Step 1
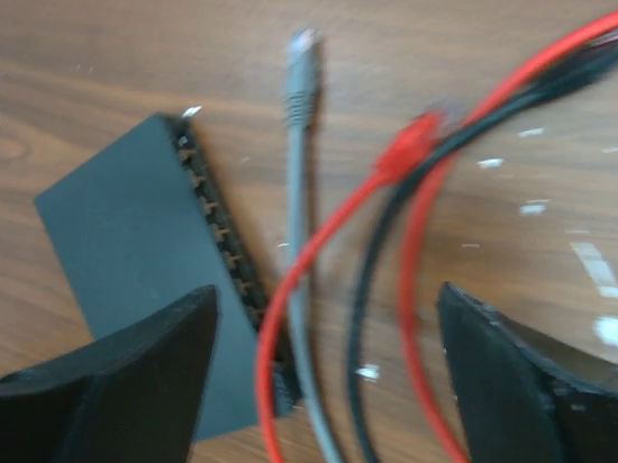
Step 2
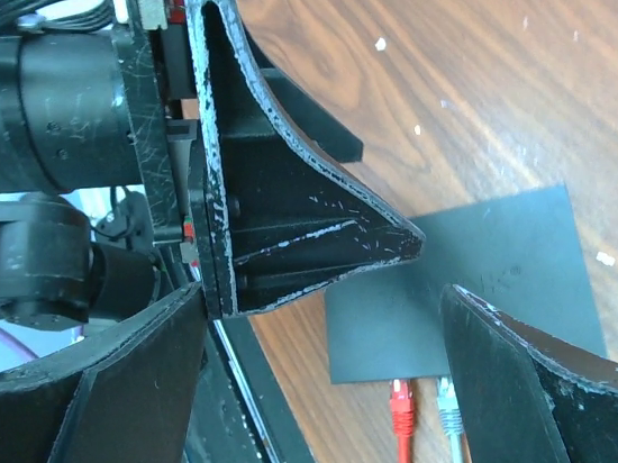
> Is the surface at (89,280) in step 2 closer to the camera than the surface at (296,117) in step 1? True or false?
false
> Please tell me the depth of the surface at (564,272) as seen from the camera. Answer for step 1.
around 17.5 cm
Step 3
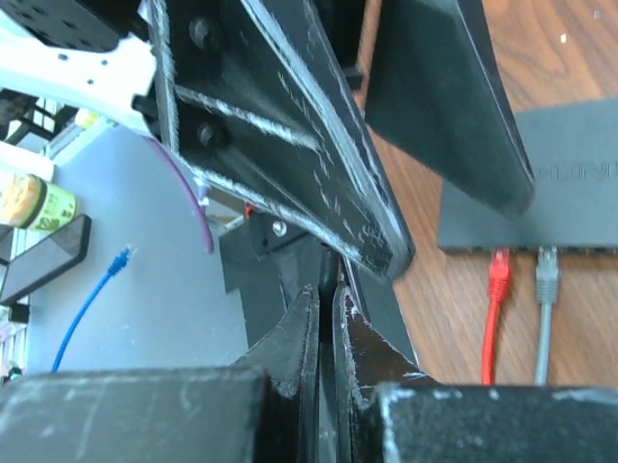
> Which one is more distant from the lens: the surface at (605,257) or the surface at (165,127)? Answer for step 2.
the surface at (605,257)
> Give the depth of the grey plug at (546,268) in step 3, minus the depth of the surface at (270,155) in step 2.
13.8 cm
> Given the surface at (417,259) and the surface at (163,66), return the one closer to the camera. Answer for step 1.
the surface at (417,259)
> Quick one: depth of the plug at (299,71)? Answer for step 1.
around 20.7 cm
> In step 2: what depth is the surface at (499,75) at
around 30.2 cm
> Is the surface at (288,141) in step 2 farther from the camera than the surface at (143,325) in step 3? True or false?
false
